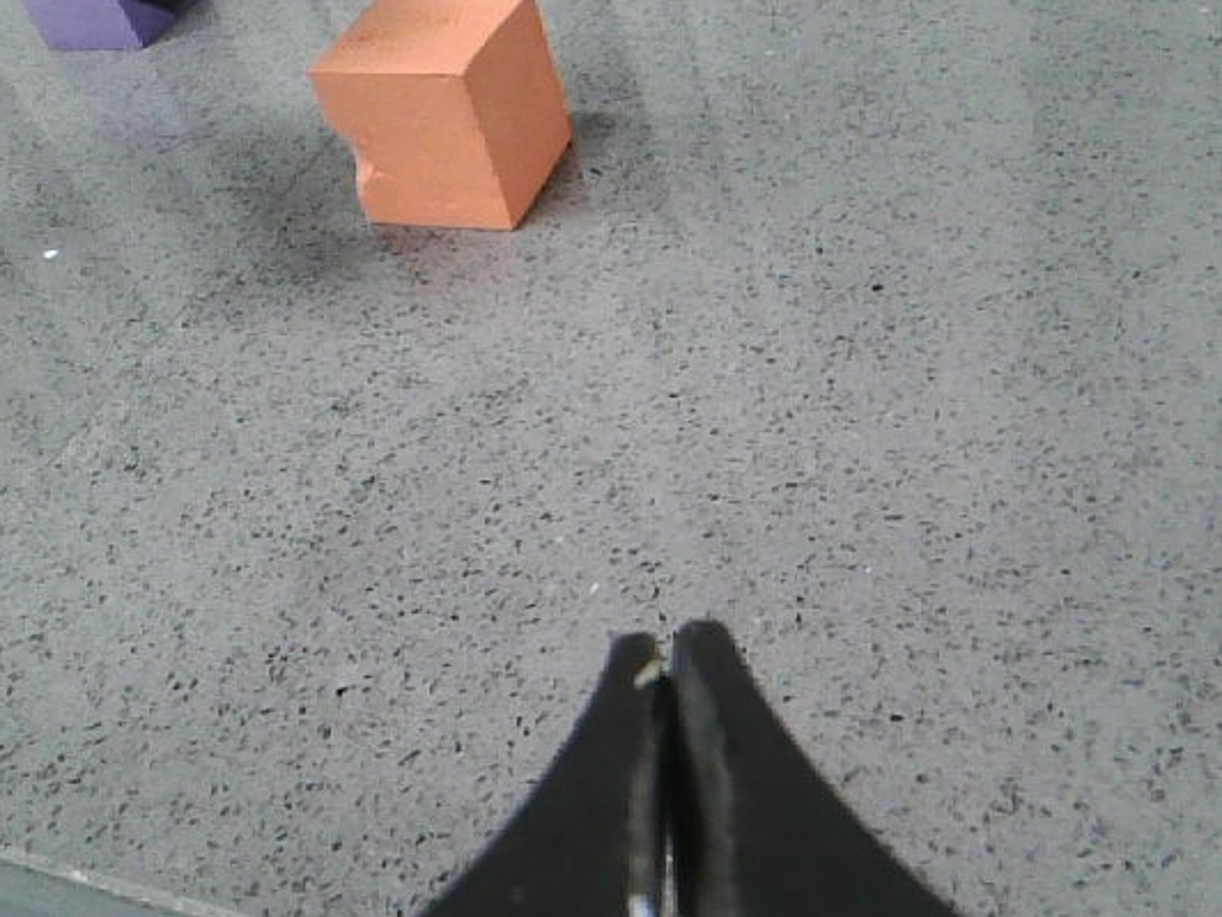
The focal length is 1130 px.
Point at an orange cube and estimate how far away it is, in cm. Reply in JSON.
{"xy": [439, 86], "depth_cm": 36.2}
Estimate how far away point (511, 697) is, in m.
0.264
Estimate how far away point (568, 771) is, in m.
0.085
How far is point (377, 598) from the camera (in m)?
0.292
